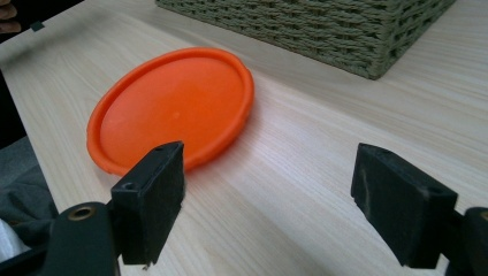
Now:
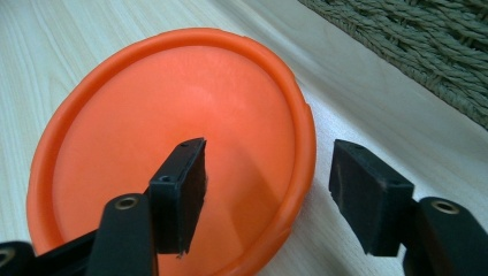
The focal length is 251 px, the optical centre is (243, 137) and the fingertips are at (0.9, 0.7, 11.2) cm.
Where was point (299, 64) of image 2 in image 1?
[247, 62]
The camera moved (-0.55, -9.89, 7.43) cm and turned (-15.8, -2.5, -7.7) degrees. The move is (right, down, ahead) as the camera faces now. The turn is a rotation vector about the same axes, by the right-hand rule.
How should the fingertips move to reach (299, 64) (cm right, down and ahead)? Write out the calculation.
Match in image 1: (247, 62)
Lens distortion: small
Without the rotation = (247, 62) rotated by (15.8, 2.5, 7.7) degrees = (276, -20)
Shift in y = -20 − 64 = -84 px
Pixels from centre = -20 − 137 = -157 px
Depth = (focal length × move down − pixels from centre × move ahead) ÷ shift = (251 × (-9.89) − (-157) × 7.43) ÷ (-84) = (-2482.39 − (-1166.51)) ÷ (-84) = -1315.88 ÷ (-84) = 15.7 cm
Right of the camera = (x − centre x) × depth ÷ focal length = (299 − 243) × 15.7 ÷ 251 = 3.5 cm
Down from the camera = (y − centre y) × depth ÷ focal length = (64 − 137) × 15.7 ÷ 251 = -4.6 cm
Offset = (right, down, depth) − fingertips = (3.5, -4.6, 15.7) − (0.9, 0.7, 11.2) = (2.6, -5.3, 4.5) cm
If I closed now, would that point be between the fingertips? no
